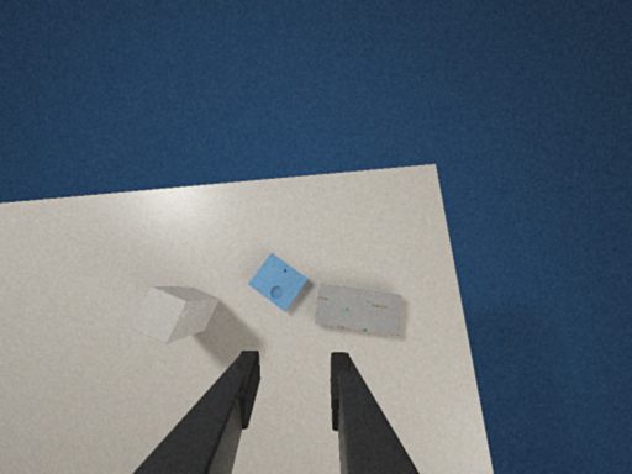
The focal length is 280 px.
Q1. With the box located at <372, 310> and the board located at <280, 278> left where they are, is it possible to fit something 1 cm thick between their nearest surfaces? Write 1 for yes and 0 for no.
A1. 1

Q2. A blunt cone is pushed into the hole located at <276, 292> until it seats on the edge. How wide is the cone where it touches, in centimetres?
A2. 2

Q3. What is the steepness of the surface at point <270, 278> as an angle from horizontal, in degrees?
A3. 0

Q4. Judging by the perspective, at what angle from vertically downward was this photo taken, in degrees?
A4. 10

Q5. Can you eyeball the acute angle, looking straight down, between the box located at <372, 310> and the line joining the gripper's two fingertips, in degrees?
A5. 7

